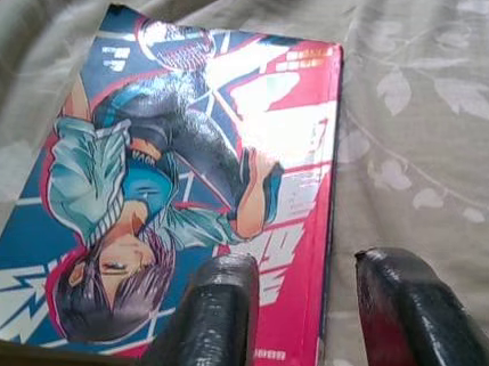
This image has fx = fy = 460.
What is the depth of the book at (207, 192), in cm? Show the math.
True size ~ 15.0 cm
Edges: (29, 175), (330, 205)
Size in the image = sqrt((330 - 29)**2 + (205 - 175)**2) = 302 px
Depth = focal length * true size / size in the image = 460 * 15.0 / 302 = 22.8 cm
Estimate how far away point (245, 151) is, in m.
0.245
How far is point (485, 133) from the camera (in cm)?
26.1
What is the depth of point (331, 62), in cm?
28.1
